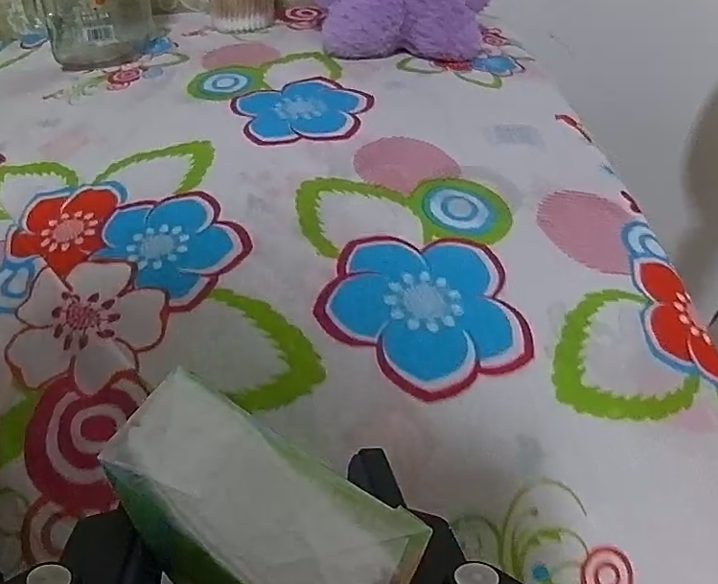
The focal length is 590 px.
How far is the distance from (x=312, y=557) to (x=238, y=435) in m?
0.023

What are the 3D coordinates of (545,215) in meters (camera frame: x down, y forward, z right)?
(-0.036, 0.268, 0.089)

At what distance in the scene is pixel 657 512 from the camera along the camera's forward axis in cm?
15.8

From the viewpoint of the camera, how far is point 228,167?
11.24 inches

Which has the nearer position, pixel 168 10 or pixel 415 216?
pixel 415 216

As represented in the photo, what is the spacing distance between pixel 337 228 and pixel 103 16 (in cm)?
27.3

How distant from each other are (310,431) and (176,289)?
8.2 centimetres

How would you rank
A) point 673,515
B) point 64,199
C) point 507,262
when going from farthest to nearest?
point 64,199, point 507,262, point 673,515

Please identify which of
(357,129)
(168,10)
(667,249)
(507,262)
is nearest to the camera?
(507,262)

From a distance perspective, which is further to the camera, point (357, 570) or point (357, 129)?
point (357, 129)

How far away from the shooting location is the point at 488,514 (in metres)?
0.158

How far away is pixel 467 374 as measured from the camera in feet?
0.642

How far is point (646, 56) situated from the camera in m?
0.551

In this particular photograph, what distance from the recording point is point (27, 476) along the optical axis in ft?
0.510

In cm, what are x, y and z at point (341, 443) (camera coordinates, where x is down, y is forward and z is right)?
(4.5, 17.4, -0.5)

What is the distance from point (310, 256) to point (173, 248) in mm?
58

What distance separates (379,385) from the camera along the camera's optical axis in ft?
0.624

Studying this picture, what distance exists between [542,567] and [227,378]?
11.5cm

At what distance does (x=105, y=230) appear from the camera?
0.246 metres

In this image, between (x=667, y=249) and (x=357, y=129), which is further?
(x=667, y=249)

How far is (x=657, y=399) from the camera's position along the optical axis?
19.1 centimetres

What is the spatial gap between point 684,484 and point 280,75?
0.333 meters

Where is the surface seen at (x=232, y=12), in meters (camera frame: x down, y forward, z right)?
(-0.231, 0.440, -0.096)
